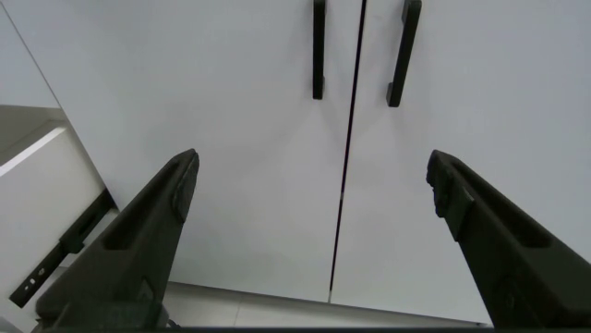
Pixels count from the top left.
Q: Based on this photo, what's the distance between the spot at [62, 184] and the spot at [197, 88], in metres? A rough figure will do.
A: About 0.24 metres apart.
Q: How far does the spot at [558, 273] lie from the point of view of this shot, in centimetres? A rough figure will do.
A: Maybe 7 centimetres.
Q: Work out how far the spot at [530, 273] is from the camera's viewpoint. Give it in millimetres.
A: Depth: 69 millimetres.
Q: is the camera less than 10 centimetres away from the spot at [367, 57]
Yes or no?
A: No.
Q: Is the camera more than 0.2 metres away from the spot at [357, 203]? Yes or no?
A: Yes.
